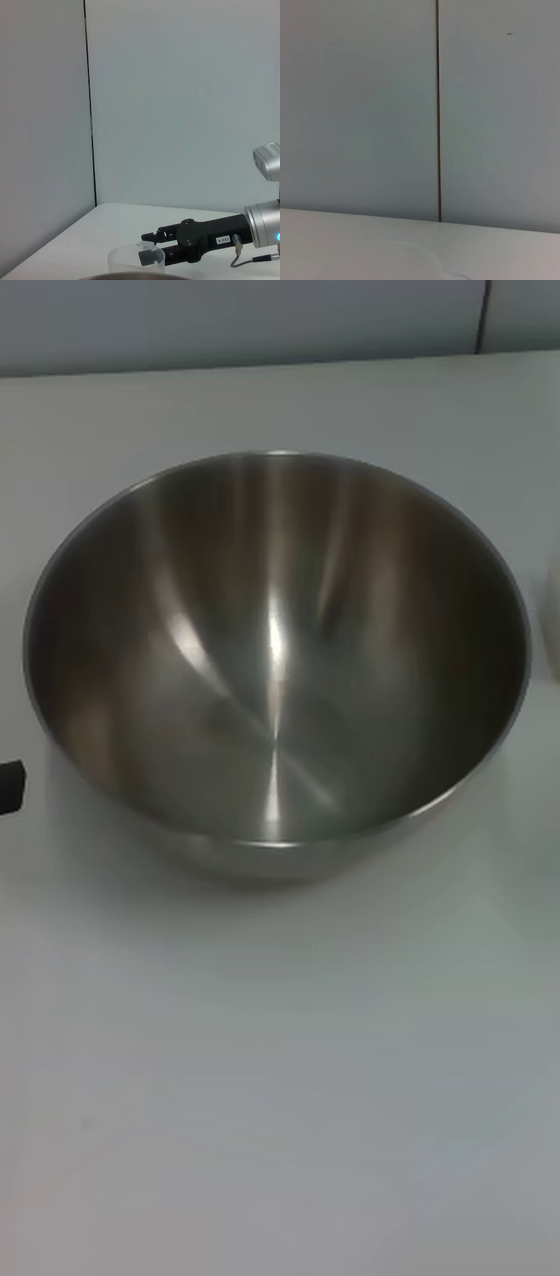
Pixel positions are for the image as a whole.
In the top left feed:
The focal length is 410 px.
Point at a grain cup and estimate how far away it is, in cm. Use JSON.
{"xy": [131, 260], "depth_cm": 52.2}
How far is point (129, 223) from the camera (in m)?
0.83
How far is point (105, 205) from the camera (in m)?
0.93
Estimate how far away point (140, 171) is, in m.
0.91
